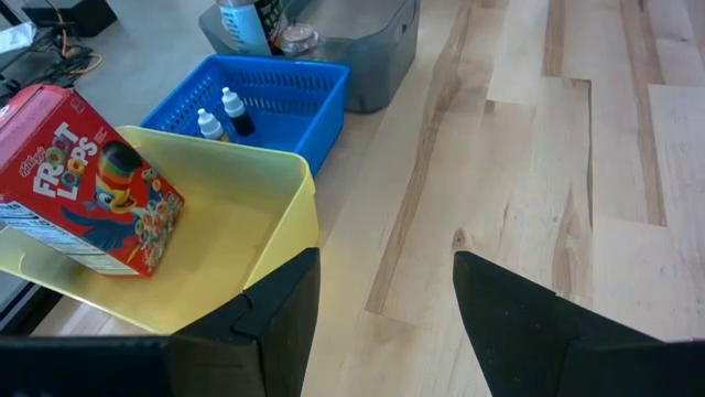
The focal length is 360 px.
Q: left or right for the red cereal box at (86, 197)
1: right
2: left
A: 2: left
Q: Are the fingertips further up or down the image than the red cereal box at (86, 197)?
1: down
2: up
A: 1: down
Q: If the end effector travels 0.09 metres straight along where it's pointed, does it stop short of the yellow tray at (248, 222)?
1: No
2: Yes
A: 2: Yes
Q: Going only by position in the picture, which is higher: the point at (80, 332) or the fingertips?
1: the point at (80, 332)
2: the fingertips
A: 2: the fingertips
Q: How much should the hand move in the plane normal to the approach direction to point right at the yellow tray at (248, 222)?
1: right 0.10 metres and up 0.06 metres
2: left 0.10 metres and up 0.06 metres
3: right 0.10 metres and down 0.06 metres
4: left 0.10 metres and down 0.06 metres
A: 4: left 0.10 metres and down 0.06 metres
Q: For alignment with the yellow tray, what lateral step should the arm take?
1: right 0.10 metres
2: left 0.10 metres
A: 2: left 0.10 metres
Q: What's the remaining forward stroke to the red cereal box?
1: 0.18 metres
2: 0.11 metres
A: 2: 0.11 metres
